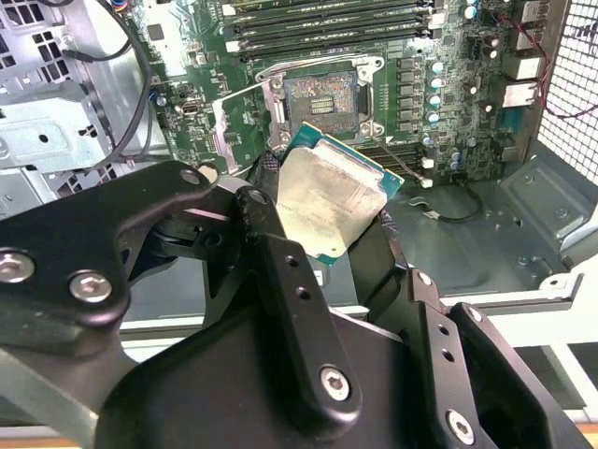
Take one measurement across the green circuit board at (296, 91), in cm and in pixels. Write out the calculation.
Actual size ≈ 27.6 cm
Edges: (156, 91), (491, 91)
Apparent size = 491 - 156 = 335 px
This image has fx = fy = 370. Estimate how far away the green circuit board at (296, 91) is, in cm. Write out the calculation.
Depth = focal length · actual size / apparent size = 370 · 27.6 / 335 = 30.5 cm
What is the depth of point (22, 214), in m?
0.066
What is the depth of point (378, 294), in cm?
12.7
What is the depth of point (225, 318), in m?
0.074
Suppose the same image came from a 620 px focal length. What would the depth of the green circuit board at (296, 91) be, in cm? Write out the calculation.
Depth = focal length · actual size / apparent size = 620 · 27.6 / 335 = 51.1 cm
